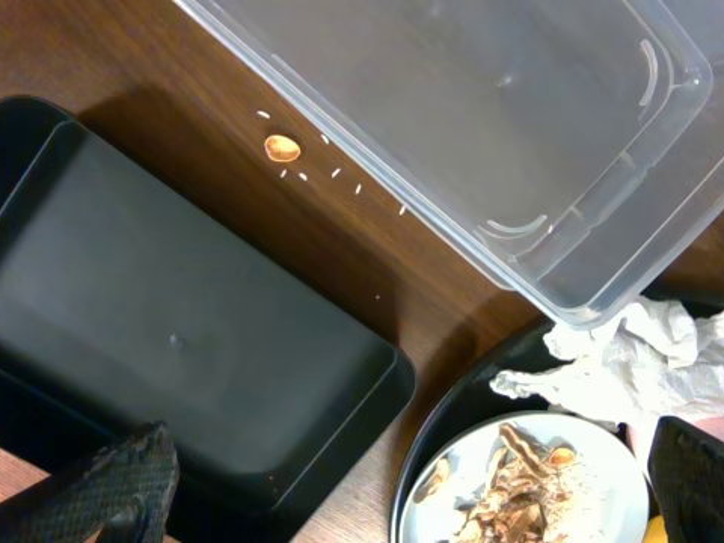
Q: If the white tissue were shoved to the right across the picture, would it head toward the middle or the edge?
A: the edge
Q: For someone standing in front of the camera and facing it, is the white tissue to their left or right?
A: left
